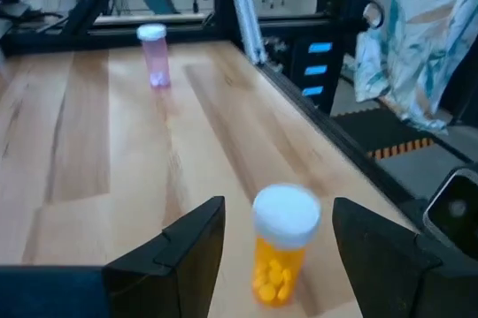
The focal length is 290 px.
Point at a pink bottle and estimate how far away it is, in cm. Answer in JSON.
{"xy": [151, 32], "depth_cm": 28.8}
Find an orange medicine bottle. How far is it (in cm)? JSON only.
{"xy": [287, 208], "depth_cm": 11.2}
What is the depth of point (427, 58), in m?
1.957
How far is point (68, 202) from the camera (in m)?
0.187
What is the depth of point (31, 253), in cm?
15.7
